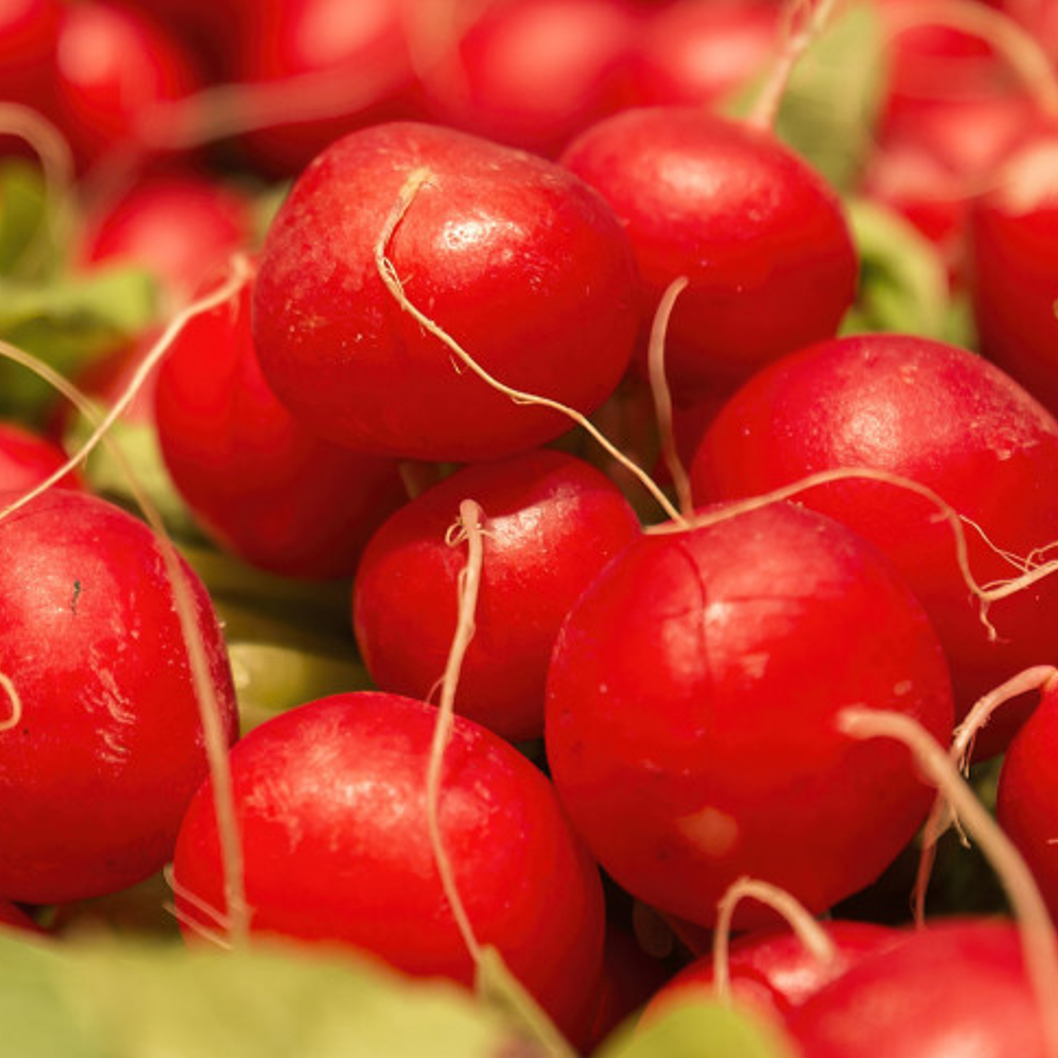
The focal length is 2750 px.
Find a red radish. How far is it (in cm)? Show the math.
Position in the image: (400, 847)
Edges: (195, 803), (600, 915)
Size in pixels = sqrt((600 - 195)^2 + (915 - 803)^2) = 420 px
Real size: about 3.0 cm
Depth = focal length * real size / size in pixels = 2750 * 3.0 / 420 = 19.6 cm
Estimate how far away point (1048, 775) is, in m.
0.199
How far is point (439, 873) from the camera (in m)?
0.191
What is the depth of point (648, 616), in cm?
19.2
